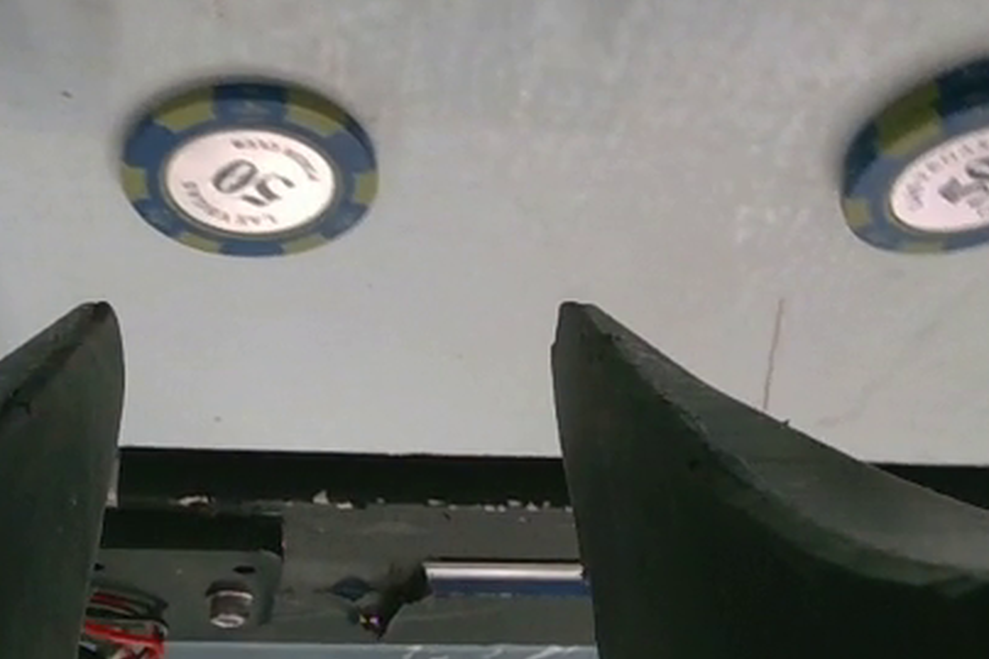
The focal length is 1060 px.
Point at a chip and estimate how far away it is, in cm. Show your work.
Position in the image: (250, 158)
Edge pixels: (123, 169), (375, 169)
Span in the image = 375 - 123 = 252 px
True span ≈ 3.9 cm
Depth = focal length · true span / span in the image = 1060 · 3.9 / 252 = 16.4 cm
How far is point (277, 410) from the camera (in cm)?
23.4
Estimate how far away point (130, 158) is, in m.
0.160
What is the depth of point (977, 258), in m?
0.192
